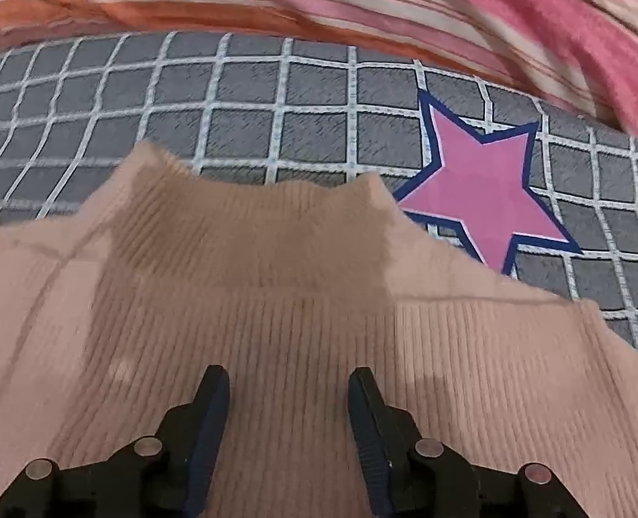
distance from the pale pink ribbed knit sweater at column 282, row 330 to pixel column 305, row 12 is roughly 22.1 cm
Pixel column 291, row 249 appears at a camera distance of 15.0 cm.
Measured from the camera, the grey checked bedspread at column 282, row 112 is 20.3 cm away.
